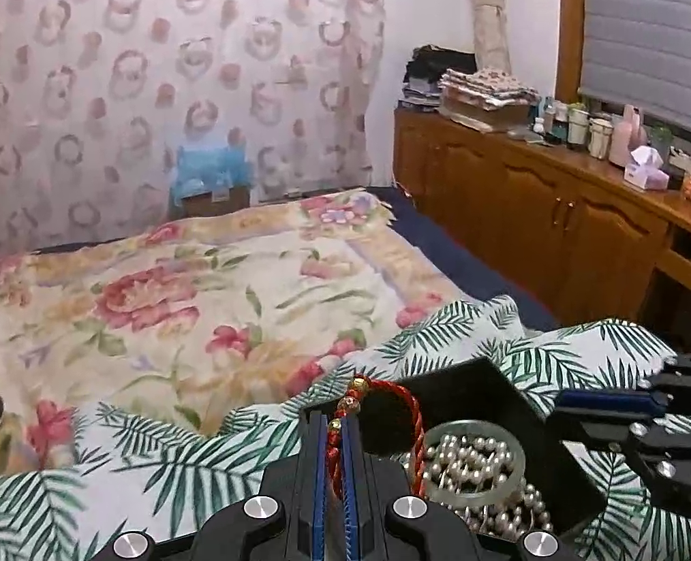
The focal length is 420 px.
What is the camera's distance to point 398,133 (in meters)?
2.151

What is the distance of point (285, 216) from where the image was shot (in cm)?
130.5

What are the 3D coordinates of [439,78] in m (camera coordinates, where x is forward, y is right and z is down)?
(1.826, 0.450, -0.980)

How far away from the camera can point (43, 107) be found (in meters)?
1.365

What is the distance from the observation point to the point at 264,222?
126.8 cm

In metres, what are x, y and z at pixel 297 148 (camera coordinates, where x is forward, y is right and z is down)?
(1.977, -0.230, -0.647)

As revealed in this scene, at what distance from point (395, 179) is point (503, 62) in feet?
2.909

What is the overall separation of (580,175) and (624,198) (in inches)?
7.19

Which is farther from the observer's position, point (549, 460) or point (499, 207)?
point (499, 207)

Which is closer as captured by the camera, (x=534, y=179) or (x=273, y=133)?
(x=534, y=179)

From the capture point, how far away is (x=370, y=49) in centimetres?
187.6

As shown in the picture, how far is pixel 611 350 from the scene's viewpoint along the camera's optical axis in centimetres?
35.0

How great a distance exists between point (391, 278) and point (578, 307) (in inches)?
30.74

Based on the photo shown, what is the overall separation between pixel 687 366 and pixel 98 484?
1.193ft

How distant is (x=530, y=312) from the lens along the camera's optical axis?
34.22 inches

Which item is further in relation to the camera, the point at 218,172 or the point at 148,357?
the point at 218,172

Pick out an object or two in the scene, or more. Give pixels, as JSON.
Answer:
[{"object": "red cord", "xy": [419, 442]}, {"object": "jade bangle", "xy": [470, 487]}]

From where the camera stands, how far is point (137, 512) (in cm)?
20.7
